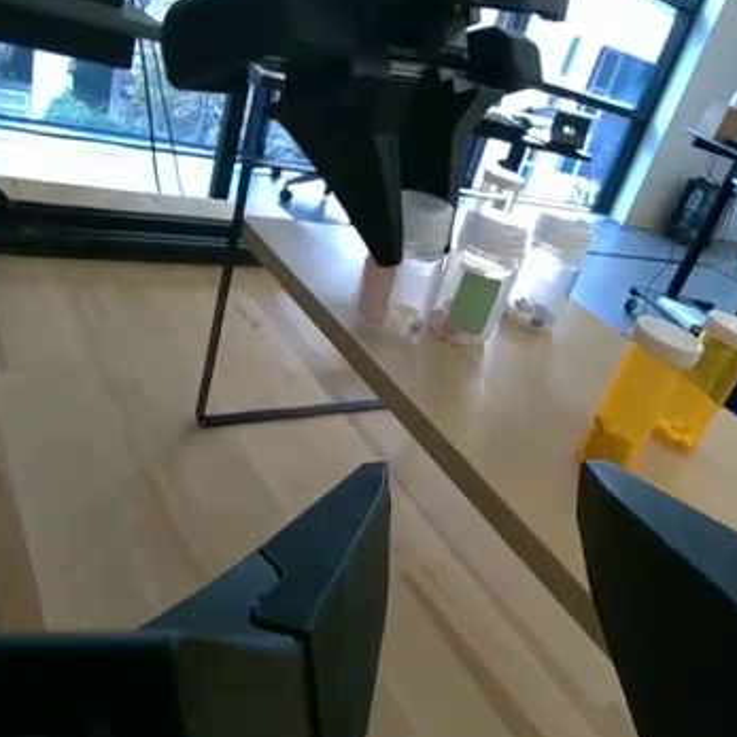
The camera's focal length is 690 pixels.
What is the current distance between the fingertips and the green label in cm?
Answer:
Distance from the fingertips to the green label: 22.3 cm.
